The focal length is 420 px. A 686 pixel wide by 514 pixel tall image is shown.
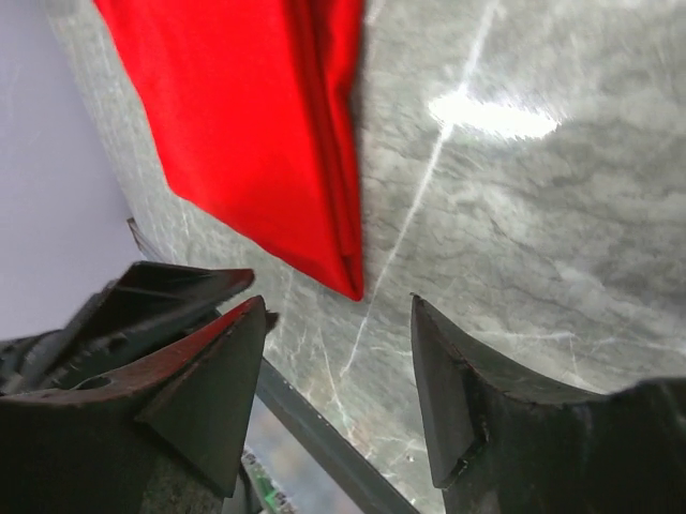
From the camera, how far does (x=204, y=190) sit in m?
0.328

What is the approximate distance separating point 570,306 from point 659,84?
3.13 inches

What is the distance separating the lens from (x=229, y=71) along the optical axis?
223 millimetres

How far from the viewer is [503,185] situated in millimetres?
154

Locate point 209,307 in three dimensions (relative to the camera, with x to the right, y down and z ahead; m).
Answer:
(-0.082, 0.031, 0.243)

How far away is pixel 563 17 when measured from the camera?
0.116 metres

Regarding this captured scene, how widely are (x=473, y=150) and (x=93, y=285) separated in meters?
0.885

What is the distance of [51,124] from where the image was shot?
0.681 m

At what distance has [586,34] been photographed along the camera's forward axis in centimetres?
11.4

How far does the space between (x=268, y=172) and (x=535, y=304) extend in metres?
0.161

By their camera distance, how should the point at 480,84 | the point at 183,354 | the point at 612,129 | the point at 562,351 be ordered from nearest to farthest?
1. the point at 183,354
2. the point at 612,129
3. the point at 480,84
4. the point at 562,351

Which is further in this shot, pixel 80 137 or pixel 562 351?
pixel 80 137

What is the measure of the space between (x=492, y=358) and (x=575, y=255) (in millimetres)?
74

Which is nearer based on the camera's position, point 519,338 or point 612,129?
point 612,129

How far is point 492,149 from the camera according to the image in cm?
15.1

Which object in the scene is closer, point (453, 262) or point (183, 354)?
point (183, 354)

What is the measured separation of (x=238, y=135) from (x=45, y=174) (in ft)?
2.110

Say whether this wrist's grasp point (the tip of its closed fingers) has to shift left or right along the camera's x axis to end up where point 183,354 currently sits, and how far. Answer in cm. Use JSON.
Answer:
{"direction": "left", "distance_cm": 3.2}

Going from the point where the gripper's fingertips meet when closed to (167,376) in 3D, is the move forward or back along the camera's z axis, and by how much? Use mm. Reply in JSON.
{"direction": "back", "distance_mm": 69}

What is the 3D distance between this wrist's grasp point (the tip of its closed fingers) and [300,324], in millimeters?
229

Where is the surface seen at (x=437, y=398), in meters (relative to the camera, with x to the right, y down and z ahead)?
(0.021, 0.035, 0.102)

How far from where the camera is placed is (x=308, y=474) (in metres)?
0.609

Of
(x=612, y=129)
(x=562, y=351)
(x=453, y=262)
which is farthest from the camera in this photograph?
(x=453, y=262)

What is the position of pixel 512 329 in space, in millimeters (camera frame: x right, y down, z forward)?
(70, 32, 182)

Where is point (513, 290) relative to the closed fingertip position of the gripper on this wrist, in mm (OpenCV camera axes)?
(72, -4, 23)

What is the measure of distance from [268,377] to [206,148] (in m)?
0.334

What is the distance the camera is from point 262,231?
0.947ft
